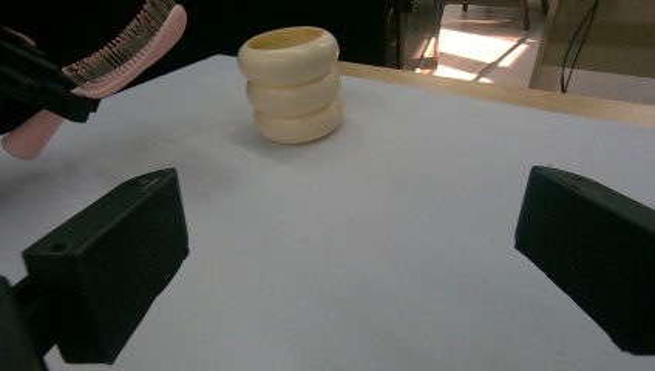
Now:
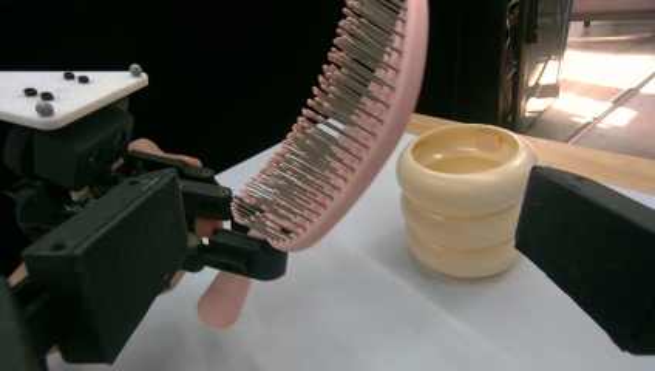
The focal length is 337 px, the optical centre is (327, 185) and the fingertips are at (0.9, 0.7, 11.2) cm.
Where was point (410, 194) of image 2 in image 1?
[249, 76]
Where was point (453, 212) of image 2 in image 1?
[277, 82]
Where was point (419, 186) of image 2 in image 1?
[252, 65]
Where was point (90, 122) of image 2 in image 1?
out of view
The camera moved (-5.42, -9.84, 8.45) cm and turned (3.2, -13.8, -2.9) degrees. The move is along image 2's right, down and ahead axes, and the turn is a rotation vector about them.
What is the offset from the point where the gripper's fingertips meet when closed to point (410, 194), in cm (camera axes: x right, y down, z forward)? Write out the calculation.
Same point in image 1: (249, 76)
Lens distortion: small
Corrected for the turn = (249, 76) rotated by (-3.2, 13.8, 2.9) degrees = (337, 97)
Disparity in y = 97 - 194 = -97 px
Pixels from centre = 97 - 185 = -88 px
Depth = (focal length × move down - pixels from centre × move ahead) / disparity = (337 × (-9.84) - (-88) × 8.45) / (-97) = (-3316.08 - (-743.6)) / (-97) = -2572.48 / (-97) = 26.5 cm
Right of the camera = (x - centre x) × depth / focal length = (410 - 327) × 26.5 / 337 = 6.5 cm
Down from the camera = (y - centre y) × depth / focal length = (194 - 185) × 26.5 / 337 = 0.7 cm
Offset = (right, down, depth) - fingertips = (6.5, 0.7, 26.5) - (0.9, 0.7, 11.2) = (5.6, 0.0, 15.3) cm
Would the fingertips close on that exact spot? no
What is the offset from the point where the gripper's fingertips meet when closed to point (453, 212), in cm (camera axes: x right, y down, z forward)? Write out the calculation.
Same point in image 1: (277, 82)
Lens distortion: small
Corrected for the turn = (277, 82) rotated by (-3.2, 13.8, 2.9) degrees = (363, 102)
Disparity in y = 102 - 212 = -110 px
Pixels from centre = 102 - 185 = -83 px
Depth = (focal length × move down - pixels from centre × move ahead) / disparity = (337 × (-9.84) - (-83) × 8.45) / (-110) = (-3316.08 - (-701.35)) / (-110) = -2614.73 / (-110) = 23.8 cm
Right of the camera = (x - centre x) × depth / focal length = (453 - 327) × 23.8 / 337 = 8.9 cm
Down from the camera = (y - centre y) × depth / focal length = (212 - 185) × 23.8 / 337 = 1.9 cm
Offset = (right, down, depth) - fingertips = (8.9, 1.9, 23.8) - (0.9, 0.7, 11.2) = (8.0, 1.2, 12.6) cm
Would the fingertips close on that exact spot? no
